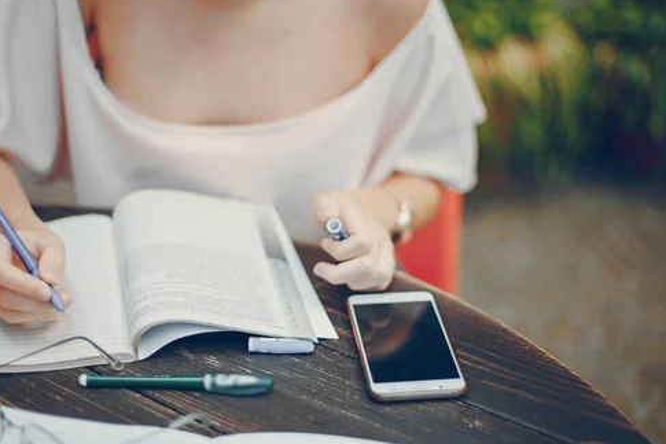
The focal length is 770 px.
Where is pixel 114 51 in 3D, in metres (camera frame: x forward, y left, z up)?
(1.04, 0.30, 0.23)

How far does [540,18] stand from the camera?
2.68 metres

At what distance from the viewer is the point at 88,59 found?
1.03m

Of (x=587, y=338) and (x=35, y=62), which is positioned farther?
(x=587, y=338)

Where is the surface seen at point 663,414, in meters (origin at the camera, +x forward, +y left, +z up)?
(1.87, -0.79, -0.46)

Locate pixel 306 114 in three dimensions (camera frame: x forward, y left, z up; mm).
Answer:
(1066, 36, 147)

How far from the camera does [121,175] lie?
1.09 meters

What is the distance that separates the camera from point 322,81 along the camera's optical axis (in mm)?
1063

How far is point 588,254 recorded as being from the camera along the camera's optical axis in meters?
2.45

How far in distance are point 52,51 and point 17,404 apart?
539mm

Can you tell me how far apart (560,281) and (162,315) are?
5.85 feet

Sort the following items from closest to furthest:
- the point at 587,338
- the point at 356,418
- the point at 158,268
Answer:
the point at 356,418 → the point at 158,268 → the point at 587,338

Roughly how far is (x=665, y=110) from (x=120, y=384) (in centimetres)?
243

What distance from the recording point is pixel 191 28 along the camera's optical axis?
1.01 metres

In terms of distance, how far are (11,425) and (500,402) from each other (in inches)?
17.8

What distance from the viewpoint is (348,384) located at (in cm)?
76

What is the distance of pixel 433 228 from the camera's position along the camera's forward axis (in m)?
1.30

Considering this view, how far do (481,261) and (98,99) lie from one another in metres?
1.62

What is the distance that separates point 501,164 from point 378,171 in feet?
5.38

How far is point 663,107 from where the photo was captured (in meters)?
2.68

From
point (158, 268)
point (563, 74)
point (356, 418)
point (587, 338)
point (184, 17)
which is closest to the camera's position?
point (356, 418)

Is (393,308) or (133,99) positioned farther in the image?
(133,99)

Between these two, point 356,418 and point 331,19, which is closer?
point 356,418
